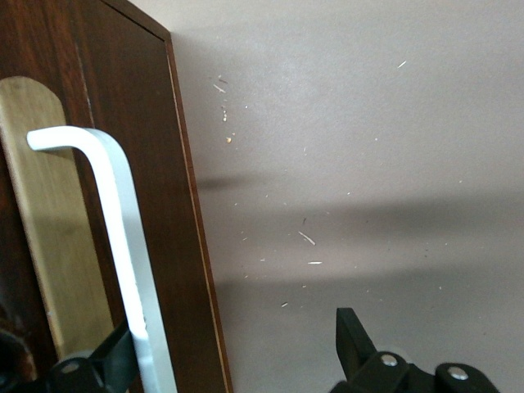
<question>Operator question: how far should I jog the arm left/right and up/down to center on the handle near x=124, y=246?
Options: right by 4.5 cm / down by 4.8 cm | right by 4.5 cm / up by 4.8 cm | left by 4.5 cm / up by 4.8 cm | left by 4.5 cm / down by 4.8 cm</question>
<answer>left by 4.5 cm / up by 4.8 cm</answer>
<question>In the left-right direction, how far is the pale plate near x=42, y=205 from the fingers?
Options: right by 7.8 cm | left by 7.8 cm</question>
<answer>left by 7.8 cm</answer>
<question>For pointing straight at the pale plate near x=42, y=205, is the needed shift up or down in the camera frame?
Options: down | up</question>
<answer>up</answer>
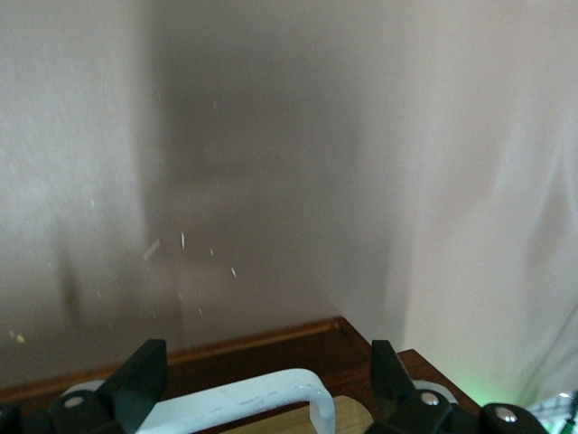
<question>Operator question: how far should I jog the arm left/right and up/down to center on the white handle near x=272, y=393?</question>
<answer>right by 0.3 cm / down by 0.4 cm</answer>
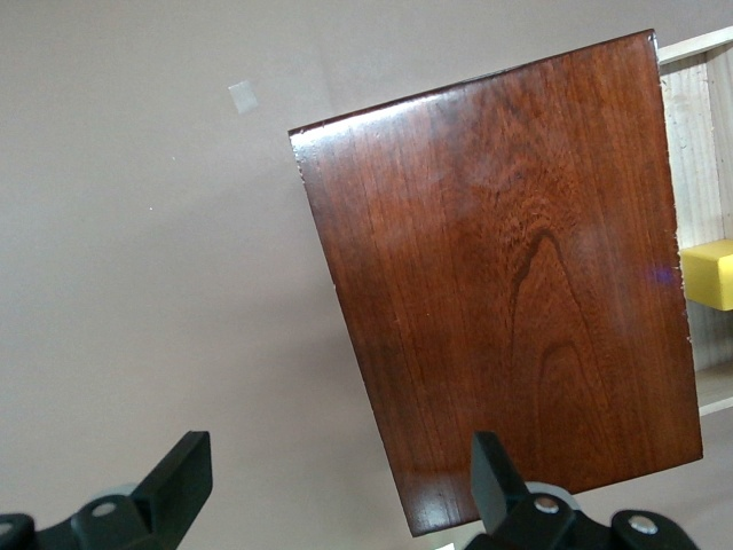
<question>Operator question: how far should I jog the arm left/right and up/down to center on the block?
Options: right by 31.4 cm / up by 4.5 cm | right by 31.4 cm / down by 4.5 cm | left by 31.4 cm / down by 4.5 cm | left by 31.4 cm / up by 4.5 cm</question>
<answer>right by 31.4 cm / up by 4.5 cm</answer>
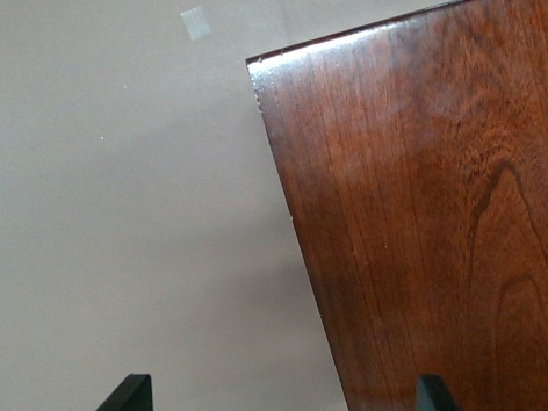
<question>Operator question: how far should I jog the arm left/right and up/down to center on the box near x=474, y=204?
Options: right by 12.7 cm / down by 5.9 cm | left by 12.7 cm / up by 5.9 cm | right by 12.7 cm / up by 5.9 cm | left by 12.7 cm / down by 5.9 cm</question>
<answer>right by 12.7 cm / up by 5.9 cm</answer>
